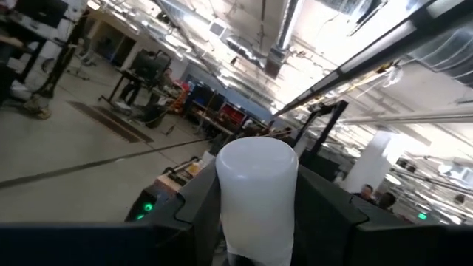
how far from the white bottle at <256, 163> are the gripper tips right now Looks like 2 centimetres.
